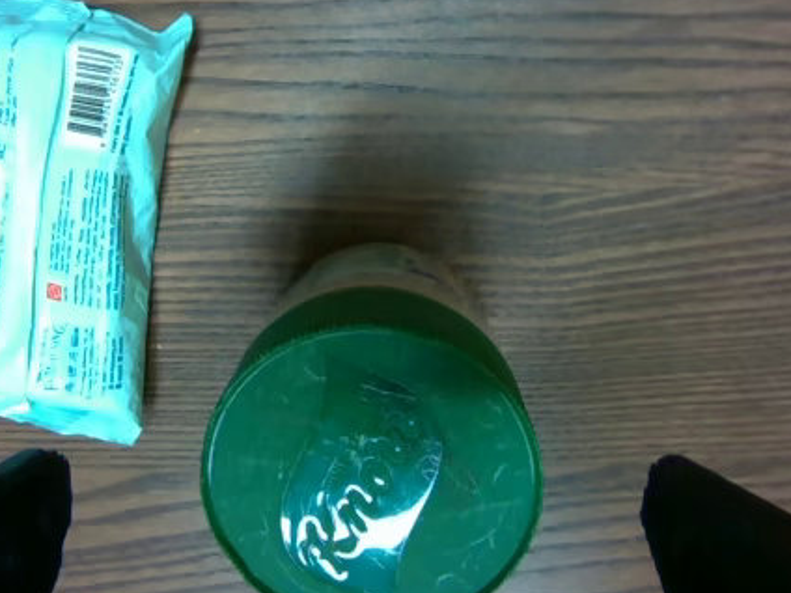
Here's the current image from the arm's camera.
[request] The teal pack stays where it is. Does the green-lidded jar need to be moved left or right to reach it?
[reply] Left
[request] Which vertical direction in the image is the green-lidded jar from the teal pack? Answer up or down.
[reply] Down
[request] From the camera's viewpoint, does the green-lidded jar sit closer or farther than the teal pack?
[reply] Closer
